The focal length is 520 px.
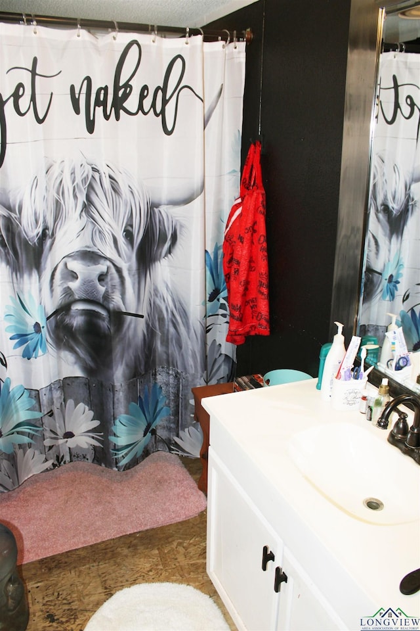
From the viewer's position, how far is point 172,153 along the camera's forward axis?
2250 mm

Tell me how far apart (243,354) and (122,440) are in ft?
2.43

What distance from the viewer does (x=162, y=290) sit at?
2436mm

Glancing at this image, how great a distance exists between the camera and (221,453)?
1.64 metres

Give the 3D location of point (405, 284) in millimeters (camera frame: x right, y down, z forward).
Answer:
(600, -94, 1591)

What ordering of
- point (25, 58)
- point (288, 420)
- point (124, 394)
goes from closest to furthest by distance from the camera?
point (288, 420)
point (25, 58)
point (124, 394)

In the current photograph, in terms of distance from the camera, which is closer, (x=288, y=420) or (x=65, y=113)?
(x=288, y=420)

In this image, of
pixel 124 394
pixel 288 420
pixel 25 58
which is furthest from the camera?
pixel 124 394

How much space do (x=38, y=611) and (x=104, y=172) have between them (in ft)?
5.59

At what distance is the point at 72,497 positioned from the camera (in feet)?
7.93

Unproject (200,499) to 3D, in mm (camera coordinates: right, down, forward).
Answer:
(-44, 860, 2420)

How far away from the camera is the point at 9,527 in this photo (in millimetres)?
2230

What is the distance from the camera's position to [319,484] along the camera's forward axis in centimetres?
143

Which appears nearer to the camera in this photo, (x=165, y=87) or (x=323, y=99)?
(x=323, y=99)

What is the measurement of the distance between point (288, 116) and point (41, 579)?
79.8 inches

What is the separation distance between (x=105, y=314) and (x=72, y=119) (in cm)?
84

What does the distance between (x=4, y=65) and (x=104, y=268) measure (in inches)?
34.2

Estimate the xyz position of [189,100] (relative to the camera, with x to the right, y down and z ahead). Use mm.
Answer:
(-88, -912, 2197)

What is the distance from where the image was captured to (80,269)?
2.29 m

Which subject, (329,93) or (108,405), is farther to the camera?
(108,405)

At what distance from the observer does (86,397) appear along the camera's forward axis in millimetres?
2496

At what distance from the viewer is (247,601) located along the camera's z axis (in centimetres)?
160

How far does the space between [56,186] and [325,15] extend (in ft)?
3.94
